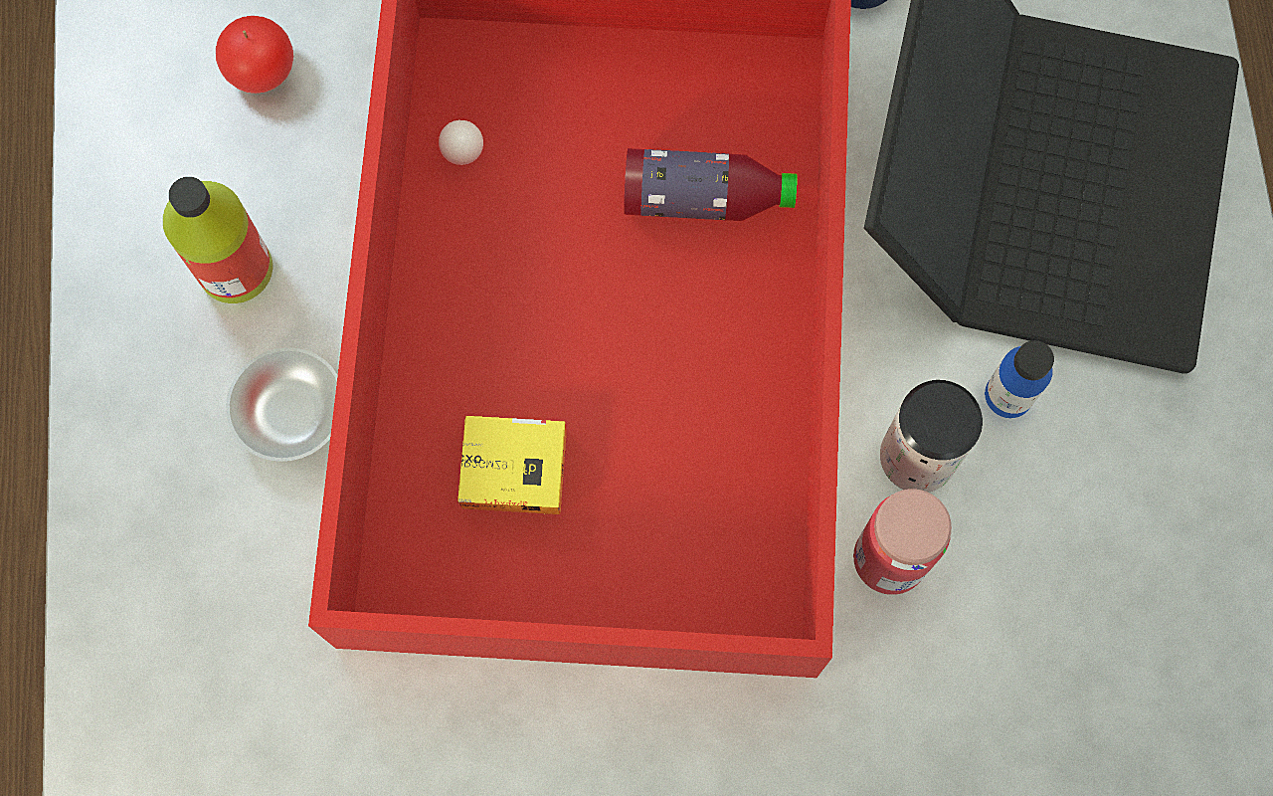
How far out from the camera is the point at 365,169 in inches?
55.06

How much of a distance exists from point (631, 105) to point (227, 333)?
416 millimetres

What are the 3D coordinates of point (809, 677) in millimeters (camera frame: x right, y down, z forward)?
(142, 230, 1394)

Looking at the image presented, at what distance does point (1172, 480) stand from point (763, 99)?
0.495 m

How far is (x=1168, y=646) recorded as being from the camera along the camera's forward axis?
140.3 cm

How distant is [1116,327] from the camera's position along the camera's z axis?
57.89 inches

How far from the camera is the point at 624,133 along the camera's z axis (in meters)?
1.535

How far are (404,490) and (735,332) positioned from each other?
1.042 ft

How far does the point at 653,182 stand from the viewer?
1460 mm

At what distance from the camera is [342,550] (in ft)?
4.405

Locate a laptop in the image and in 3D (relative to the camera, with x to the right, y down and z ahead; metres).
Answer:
(1055, 179), at (0.374, -0.195, 1.509)

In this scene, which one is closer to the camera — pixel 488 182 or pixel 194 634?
pixel 194 634

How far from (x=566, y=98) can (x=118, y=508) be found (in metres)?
0.538

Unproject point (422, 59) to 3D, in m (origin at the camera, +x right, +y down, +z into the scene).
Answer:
(-0.197, -0.312, 1.557)

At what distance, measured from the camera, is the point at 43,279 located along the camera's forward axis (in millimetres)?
2421

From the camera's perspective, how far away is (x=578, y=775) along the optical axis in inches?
54.15

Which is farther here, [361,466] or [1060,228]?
[1060,228]
